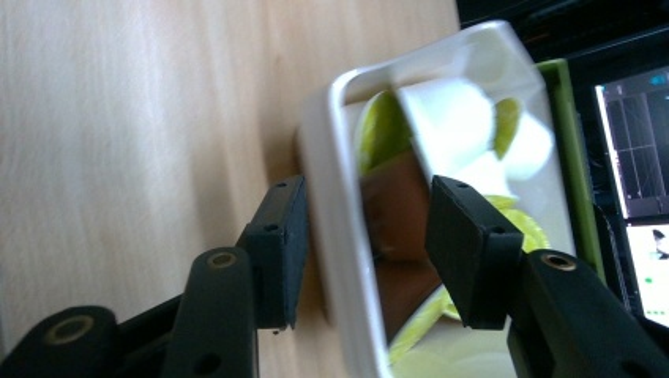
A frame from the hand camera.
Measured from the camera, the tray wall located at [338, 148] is 13.0 cm away.
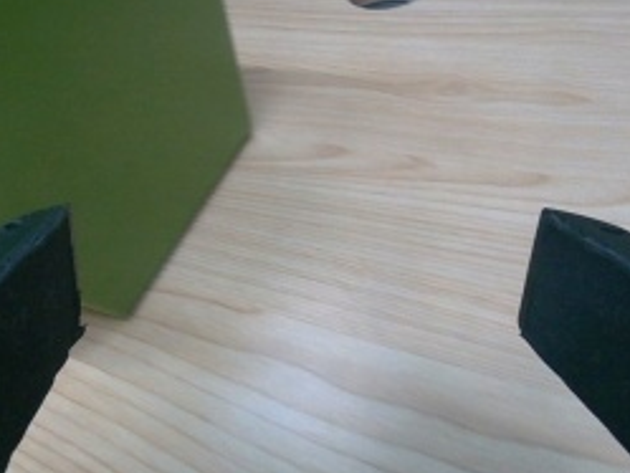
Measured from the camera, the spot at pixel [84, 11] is 15.1 cm away.
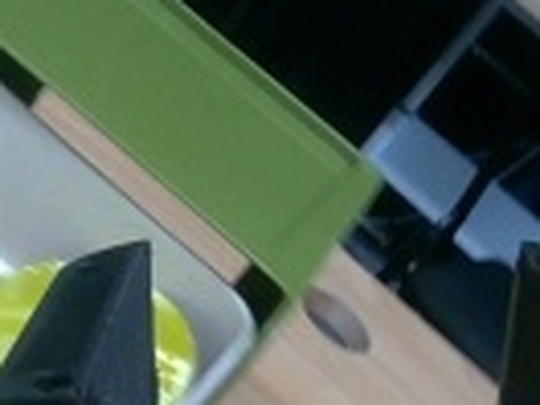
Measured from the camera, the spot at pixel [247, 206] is 22.3 cm away.
